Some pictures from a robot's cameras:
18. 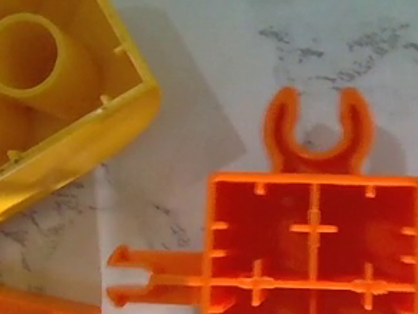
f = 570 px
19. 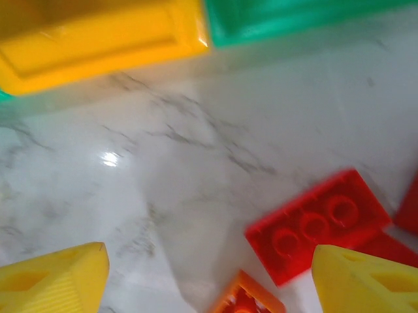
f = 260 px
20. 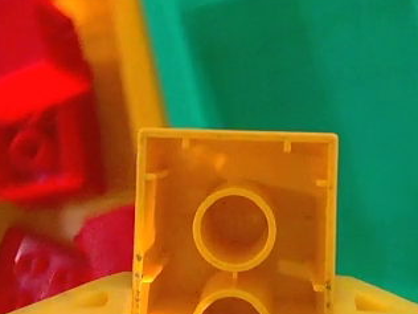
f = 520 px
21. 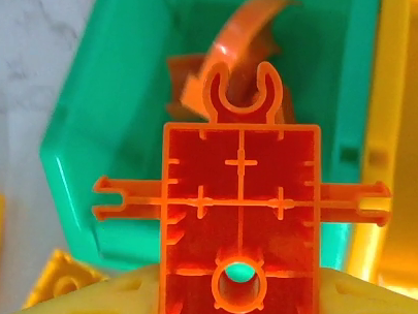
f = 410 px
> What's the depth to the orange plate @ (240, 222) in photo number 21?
roughly 7.9 cm
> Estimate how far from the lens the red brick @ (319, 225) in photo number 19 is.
roughly 12.7 cm
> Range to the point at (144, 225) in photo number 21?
roughly 17.6 cm
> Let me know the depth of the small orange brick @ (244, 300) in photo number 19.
roughly 13.4 cm
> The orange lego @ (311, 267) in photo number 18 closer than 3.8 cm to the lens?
no
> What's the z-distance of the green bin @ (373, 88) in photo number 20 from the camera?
roughly 22.3 cm
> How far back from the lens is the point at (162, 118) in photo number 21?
roughly 24.2 cm
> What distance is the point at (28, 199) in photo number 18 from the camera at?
roughly 10.3 cm
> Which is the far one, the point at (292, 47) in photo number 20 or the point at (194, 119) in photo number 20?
the point at (292, 47) in photo number 20
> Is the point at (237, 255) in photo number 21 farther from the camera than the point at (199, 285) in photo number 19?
no
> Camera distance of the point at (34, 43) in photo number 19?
roughly 12.8 cm
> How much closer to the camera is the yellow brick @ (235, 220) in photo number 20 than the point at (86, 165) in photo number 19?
8.2 cm
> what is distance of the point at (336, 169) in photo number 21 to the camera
roughly 13.6 cm
